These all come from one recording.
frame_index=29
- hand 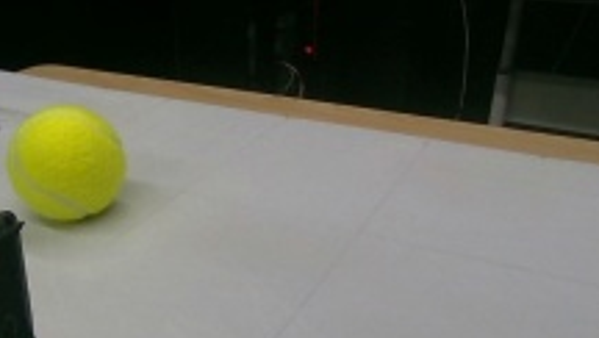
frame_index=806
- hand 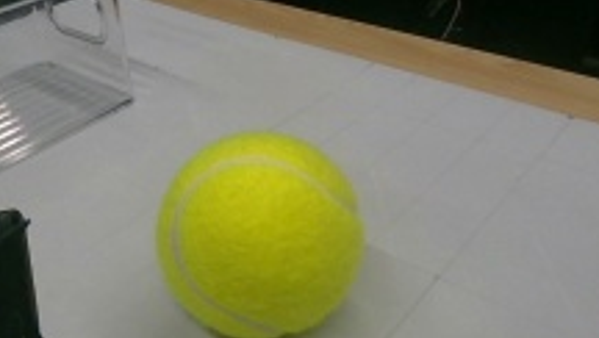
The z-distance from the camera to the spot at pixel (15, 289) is 0.08 meters.
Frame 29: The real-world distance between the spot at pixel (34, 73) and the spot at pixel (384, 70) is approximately 1.23 meters.
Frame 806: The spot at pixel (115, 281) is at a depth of 0.22 meters.
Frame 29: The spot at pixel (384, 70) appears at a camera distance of 1.77 meters.
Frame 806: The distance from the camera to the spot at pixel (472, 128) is 0.31 meters.
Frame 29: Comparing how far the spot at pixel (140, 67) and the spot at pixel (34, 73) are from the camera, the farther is the spot at pixel (140, 67).
